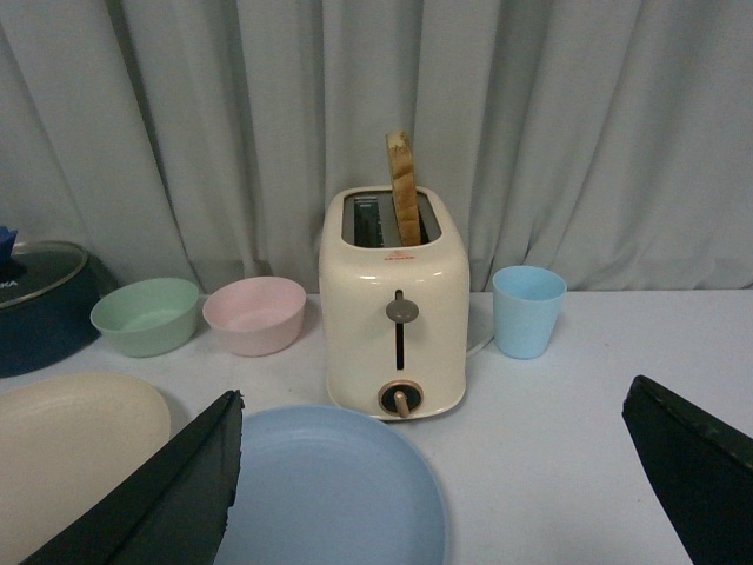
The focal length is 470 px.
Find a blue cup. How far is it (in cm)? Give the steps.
Pixel: (534, 318)
Opposite edges: (530, 266), (530, 358)
Size in the image = 358 − 266 = 92 px
True size ≈ 10.1 cm
Distance = focal length × true size ÷ size in the image = 470 × 10.1 ÷ 92 = 51.6 cm
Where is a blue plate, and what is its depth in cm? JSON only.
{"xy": [335, 489], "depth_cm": 37.2}
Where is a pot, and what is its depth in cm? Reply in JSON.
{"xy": [48, 281], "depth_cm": 50.6}
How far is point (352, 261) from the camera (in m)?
0.373
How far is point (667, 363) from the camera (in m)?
0.502
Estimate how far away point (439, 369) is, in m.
0.399
